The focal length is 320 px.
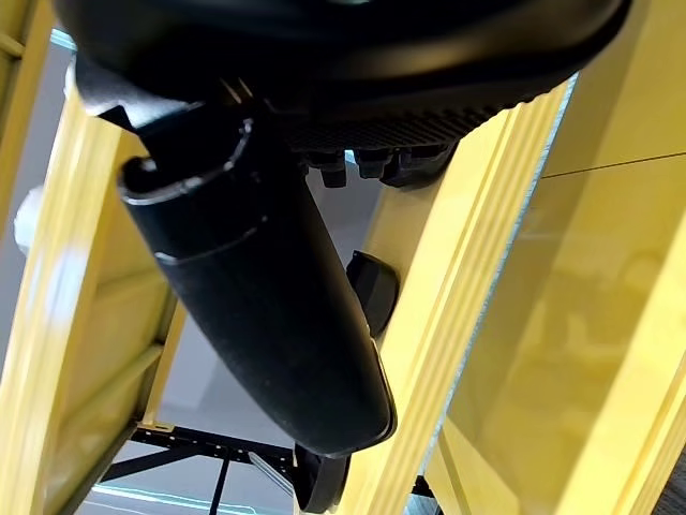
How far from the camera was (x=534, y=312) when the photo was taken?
0.705 meters

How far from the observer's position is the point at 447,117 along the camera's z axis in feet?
0.199

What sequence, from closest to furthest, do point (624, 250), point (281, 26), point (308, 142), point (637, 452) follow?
point (281, 26)
point (308, 142)
point (637, 452)
point (624, 250)

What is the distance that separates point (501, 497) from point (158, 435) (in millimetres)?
787

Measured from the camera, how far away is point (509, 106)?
0.063 meters

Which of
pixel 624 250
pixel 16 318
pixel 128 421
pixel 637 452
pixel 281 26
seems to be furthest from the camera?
pixel 128 421

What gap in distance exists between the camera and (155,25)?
38 mm

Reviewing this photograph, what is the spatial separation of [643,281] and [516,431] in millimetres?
362

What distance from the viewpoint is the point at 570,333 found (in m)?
0.606

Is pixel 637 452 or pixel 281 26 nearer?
pixel 281 26

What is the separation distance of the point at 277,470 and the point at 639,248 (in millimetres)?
870

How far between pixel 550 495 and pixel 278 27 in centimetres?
74.4

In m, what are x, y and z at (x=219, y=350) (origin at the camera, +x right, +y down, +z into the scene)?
(-0.025, 0.016, 0.065)

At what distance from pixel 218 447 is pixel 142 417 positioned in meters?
0.211

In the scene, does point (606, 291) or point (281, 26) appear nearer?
point (281, 26)

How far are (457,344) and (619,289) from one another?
407 millimetres

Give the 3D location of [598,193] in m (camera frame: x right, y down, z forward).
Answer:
(0.500, -0.146, 0.635)

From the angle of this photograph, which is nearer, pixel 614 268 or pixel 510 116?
pixel 510 116

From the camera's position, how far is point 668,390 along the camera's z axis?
1.415ft

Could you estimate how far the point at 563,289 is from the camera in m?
0.650

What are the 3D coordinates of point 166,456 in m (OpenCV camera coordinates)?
(-0.413, 0.442, 0.767)

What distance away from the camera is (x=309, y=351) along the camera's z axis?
0.210 feet

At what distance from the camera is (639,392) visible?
464 millimetres
